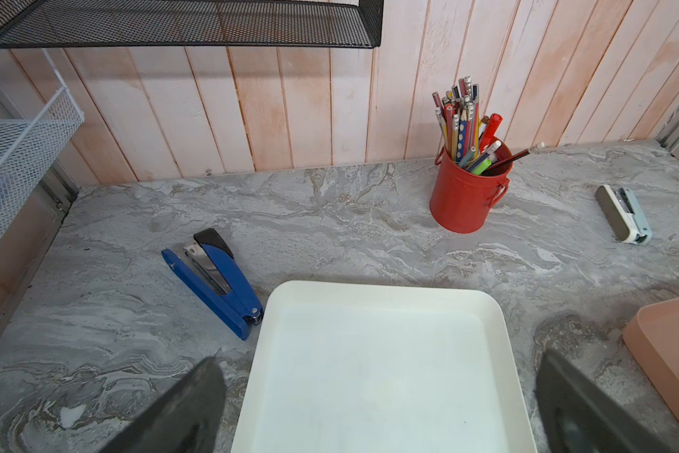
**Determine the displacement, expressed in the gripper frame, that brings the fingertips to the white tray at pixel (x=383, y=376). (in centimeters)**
Right: 0.4 cm, down: 23.8 cm, forward: 15.6 cm

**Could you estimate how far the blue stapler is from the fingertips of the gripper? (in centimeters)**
34.5 cm

